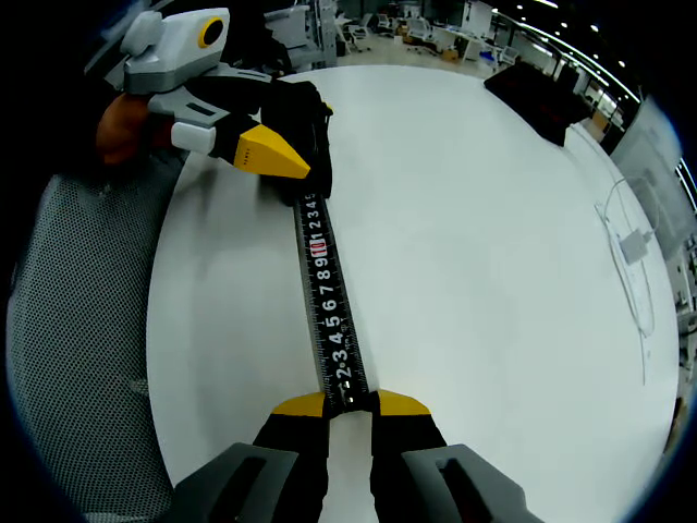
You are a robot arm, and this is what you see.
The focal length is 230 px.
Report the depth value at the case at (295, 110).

approximately 13.5 cm

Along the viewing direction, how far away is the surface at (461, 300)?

approximately 14.2 cm

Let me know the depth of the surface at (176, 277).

approximately 15.5 cm

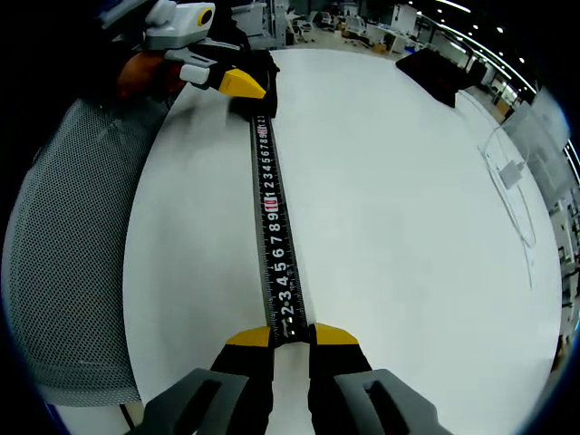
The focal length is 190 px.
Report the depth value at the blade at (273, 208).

approximately 13.6 cm

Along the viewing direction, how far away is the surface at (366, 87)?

approximately 24.1 cm

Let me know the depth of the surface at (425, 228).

approximately 15.2 cm

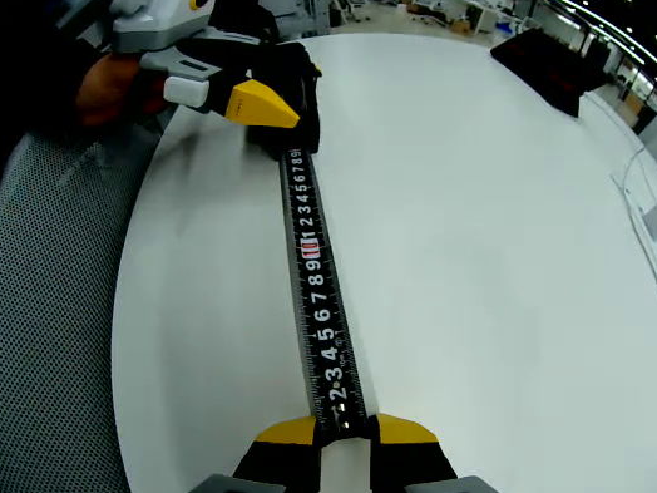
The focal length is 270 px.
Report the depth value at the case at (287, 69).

approximately 16.3 cm

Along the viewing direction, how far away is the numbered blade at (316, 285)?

approximately 12.5 cm

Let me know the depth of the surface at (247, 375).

approximately 12.8 cm

